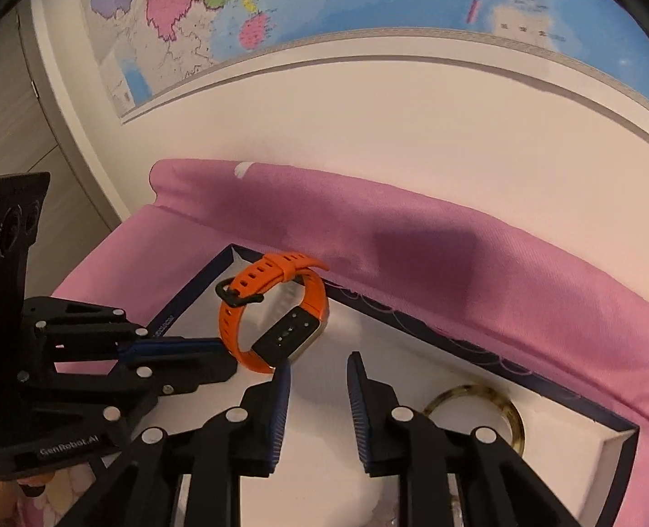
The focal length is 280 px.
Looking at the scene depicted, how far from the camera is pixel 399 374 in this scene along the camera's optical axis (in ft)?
0.453

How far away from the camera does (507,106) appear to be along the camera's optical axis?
4.31 inches

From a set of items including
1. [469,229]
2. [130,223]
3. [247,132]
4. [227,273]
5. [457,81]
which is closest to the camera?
[457,81]

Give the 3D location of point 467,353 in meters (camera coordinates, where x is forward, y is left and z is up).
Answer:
(0.117, -0.069, -0.042)

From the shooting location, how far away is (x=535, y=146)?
4.41 inches

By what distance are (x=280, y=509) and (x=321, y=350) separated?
3.72 inches

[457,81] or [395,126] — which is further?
[395,126]

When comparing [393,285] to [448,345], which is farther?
[393,285]

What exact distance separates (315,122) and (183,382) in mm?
199

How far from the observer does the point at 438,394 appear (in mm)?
123

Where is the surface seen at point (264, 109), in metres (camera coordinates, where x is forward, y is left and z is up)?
(0.220, 0.052, 0.140)

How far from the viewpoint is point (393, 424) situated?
0.231 ft

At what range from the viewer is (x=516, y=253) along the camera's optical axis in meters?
0.142

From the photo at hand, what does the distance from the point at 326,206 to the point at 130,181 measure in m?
0.832

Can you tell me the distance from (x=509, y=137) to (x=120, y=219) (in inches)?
60.12

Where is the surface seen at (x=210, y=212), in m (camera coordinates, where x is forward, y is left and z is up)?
(0.327, 0.142, 0.066)

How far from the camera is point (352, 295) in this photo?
0.149 metres

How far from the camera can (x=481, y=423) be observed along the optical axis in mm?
109

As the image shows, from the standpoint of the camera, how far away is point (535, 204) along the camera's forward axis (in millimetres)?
132

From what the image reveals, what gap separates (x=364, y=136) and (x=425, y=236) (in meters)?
0.082

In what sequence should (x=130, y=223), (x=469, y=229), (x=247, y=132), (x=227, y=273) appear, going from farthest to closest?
1. (x=130, y=223)
2. (x=247, y=132)
3. (x=227, y=273)
4. (x=469, y=229)

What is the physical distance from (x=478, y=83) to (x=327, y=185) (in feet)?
0.457

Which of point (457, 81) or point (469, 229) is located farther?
point (469, 229)
